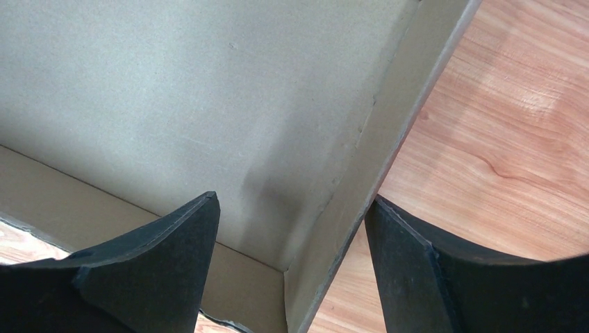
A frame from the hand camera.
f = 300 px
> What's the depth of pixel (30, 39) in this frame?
6.9 inches
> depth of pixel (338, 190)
6.8 inches
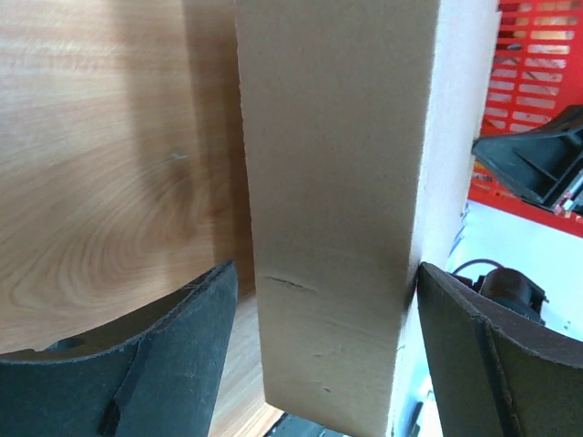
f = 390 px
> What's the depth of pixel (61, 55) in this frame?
4.5 inches
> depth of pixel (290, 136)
5.0 inches
